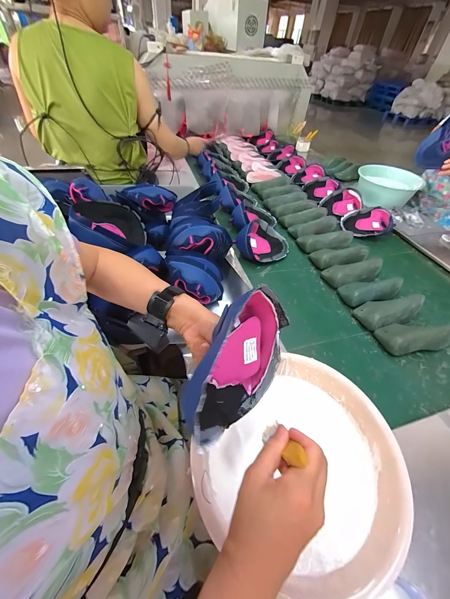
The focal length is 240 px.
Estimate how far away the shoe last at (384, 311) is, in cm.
74.0
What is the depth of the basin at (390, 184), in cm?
125.7
